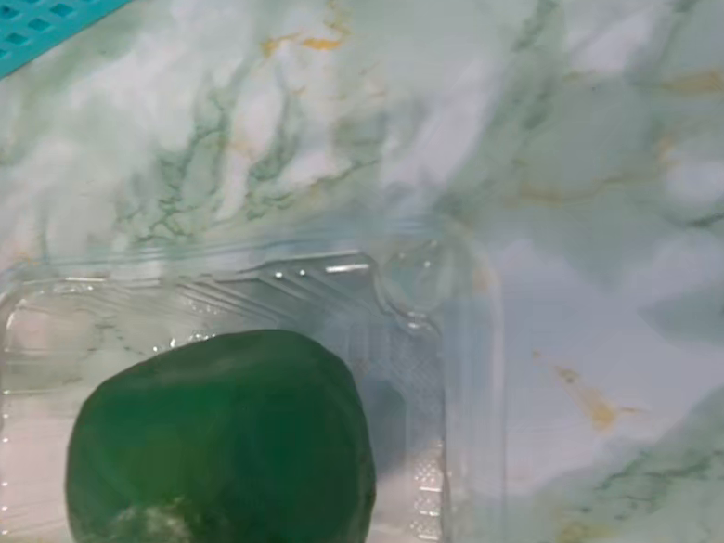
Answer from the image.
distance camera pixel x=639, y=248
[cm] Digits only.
16
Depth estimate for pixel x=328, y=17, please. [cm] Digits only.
20
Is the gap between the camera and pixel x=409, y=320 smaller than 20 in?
Yes
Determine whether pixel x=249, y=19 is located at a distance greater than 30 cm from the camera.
No
